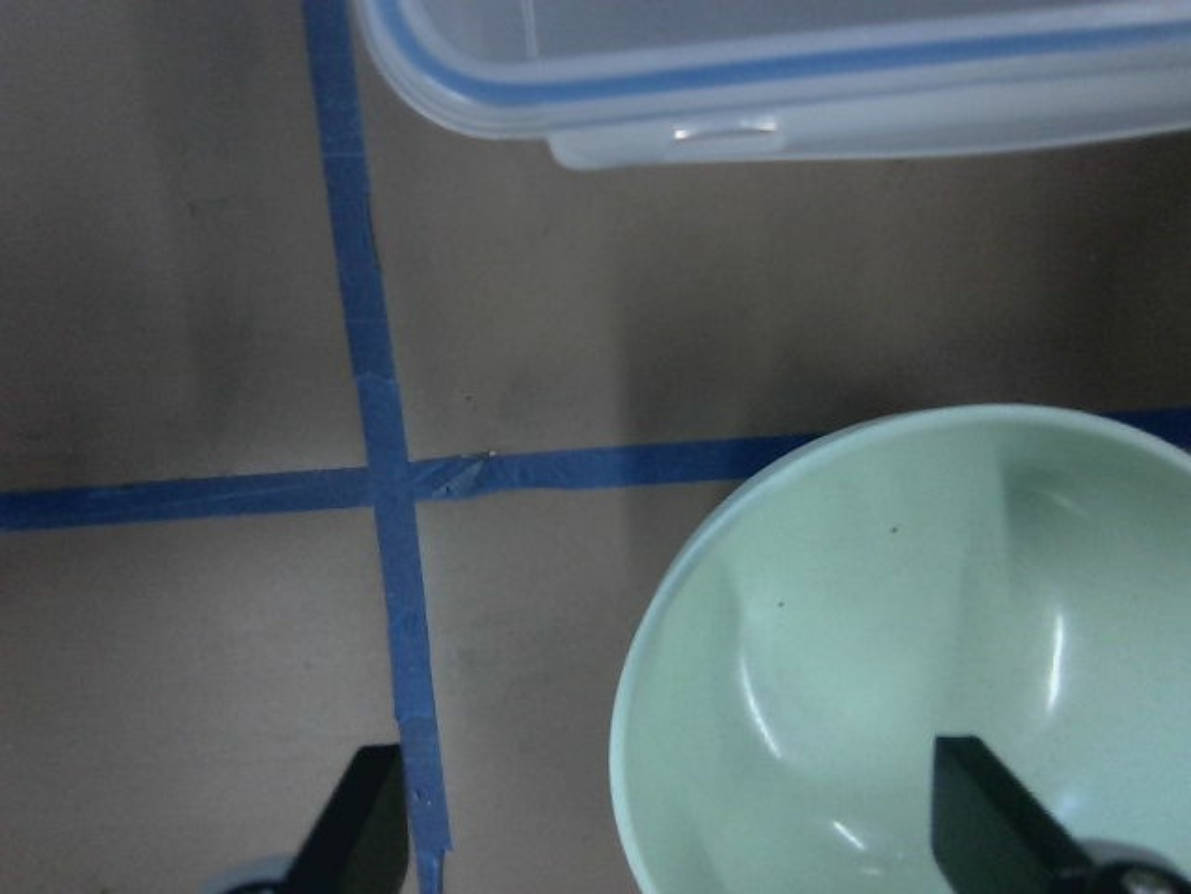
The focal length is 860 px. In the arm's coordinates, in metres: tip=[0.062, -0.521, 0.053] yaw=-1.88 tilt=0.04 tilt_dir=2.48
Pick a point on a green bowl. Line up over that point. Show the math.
Green bowl: pixel (964, 568)
Where the gripper would land: (659, 718)
Gap right in the picture ≈ 0.075 m
Gap up in the picture ≈ 0.021 m
Picture right, in the arm's axes = (cos(yaw), sin(yaw)) = (cos(-1.88), sin(-1.88)) = (-0.304, -0.953)
Picture up, in the arm's axes = (-sin(yaw), cos(yaw)) = (0.953, -0.304)
Move = gap right × picture right + gap up × picture up = 0.075 × (-0.304, -0.953) + 0.021 × (0.953, -0.304) = (-0.003, -0.078) m
Goal = tip + move = (0.062, -0.521) + (-0.003, -0.078) = (0.059, -0.599) m
Length of the move = √((-0.003)² + (-0.078)²) = 0.078 m
Lined up already (within 0.02 m)? 0.078 ≥ 0.02, so no
